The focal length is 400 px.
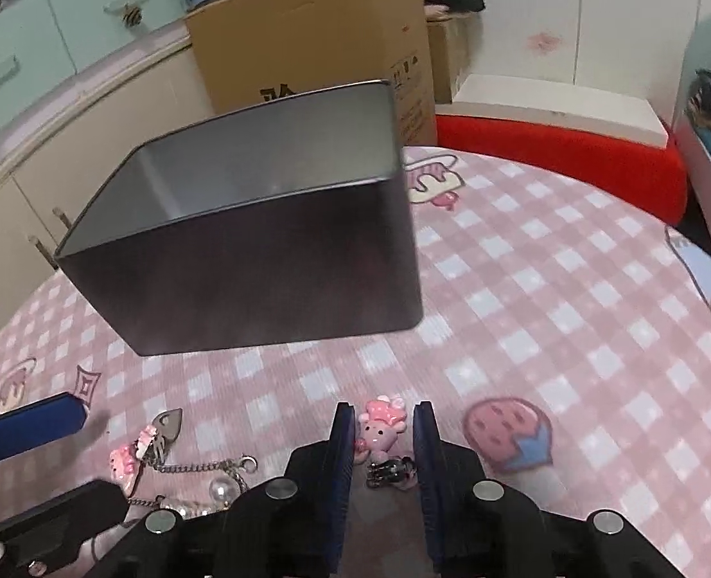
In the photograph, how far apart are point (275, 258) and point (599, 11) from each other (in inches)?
53.89

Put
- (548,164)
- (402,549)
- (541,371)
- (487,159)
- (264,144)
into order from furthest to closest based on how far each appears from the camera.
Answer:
(548,164) → (487,159) → (264,144) → (541,371) → (402,549)

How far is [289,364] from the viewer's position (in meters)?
0.155

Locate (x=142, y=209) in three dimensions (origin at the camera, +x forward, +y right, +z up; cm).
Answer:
(19.3, -11.7, 4.5)

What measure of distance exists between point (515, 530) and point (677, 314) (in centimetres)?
13.2

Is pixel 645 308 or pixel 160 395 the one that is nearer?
pixel 645 308

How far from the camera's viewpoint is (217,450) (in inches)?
5.30

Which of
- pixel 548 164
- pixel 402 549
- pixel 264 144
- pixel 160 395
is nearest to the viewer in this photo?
pixel 402 549

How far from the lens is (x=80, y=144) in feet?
1.965

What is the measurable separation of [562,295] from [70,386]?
0.251m

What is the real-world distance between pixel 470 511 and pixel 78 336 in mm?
232

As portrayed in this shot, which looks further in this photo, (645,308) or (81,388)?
(81,388)

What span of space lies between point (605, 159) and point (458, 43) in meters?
0.552

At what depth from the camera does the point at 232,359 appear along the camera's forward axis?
163 millimetres

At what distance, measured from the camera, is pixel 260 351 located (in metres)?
0.162

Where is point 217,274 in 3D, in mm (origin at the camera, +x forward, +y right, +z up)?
(133, -48, 6)

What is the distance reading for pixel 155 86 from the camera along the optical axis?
71.6cm

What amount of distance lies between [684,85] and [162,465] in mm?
1526

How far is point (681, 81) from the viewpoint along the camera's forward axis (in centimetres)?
83.8

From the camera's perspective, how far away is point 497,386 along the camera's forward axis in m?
0.130

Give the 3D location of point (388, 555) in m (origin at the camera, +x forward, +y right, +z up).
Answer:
(0.099, 0.009, -0.079)

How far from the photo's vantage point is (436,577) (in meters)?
0.092
